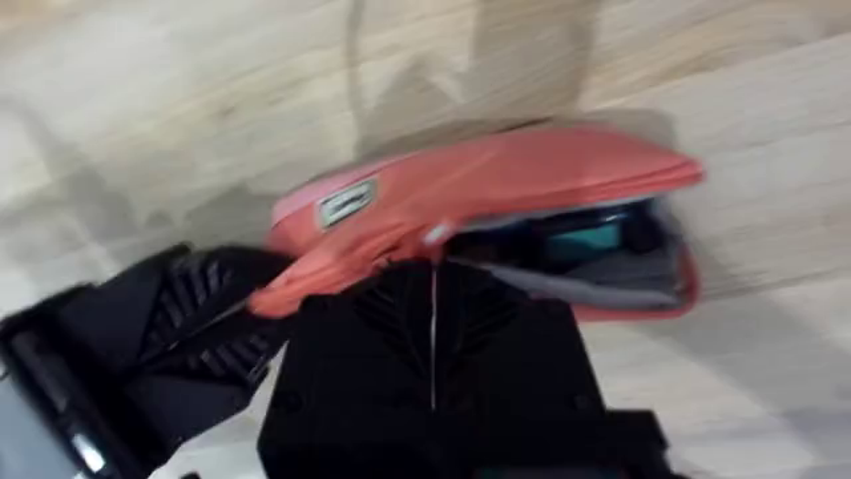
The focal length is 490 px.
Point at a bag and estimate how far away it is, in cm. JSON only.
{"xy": [527, 201], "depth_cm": 20.7}
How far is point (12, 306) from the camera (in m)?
0.370
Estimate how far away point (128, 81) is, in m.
0.292
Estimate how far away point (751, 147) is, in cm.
26.0
